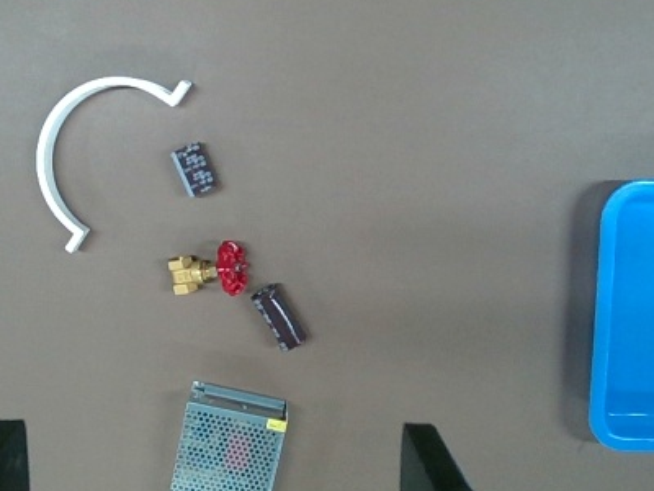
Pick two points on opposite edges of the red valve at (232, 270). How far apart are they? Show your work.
Physical size ~ 5.0 cm
Edges: (232, 241), (232, 295)
Apparent size = 295 - 241 = 54 px
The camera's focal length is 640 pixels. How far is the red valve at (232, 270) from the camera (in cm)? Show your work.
Depth = focal length * physical size / apparent size = 640 * 5.0 / 54 = 59.3 cm
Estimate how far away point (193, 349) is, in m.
0.64
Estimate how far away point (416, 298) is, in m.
0.63
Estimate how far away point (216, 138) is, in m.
0.62
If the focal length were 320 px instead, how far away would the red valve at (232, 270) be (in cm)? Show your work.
Depth = focal length * physical size / apparent size = 320 * 5.0 / 54 = 29.6 cm
